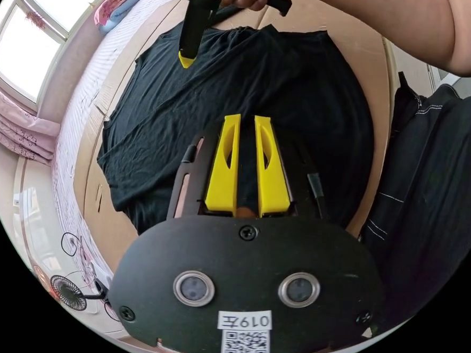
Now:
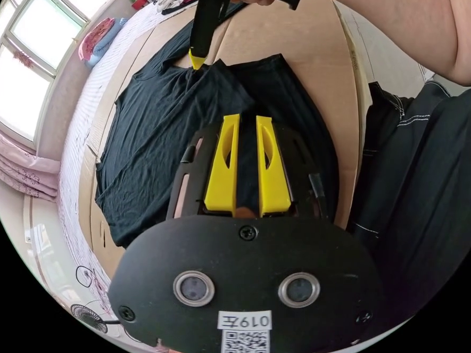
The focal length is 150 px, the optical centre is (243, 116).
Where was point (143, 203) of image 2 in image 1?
[161, 160]
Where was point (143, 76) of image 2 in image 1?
[173, 36]
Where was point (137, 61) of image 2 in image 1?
[162, 25]
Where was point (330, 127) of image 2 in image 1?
[367, 98]
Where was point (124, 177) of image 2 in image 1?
[139, 133]
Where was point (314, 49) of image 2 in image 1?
[354, 34]
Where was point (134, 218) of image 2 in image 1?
[145, 178]
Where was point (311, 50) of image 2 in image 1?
[351, 34]
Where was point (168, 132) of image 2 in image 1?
[204, 86]
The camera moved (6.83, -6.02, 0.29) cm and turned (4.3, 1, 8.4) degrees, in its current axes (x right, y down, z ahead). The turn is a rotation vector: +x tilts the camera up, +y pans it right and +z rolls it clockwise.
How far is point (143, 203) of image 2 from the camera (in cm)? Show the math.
In image 1: (161, 160)
Lens distortion: too large to triangulate
Depth ≈ 25.7 cm
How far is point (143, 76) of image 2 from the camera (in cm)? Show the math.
In image 1: (173, 36)
Lens distortion: too large to triangulate
Depth ≈ 45.7 cm
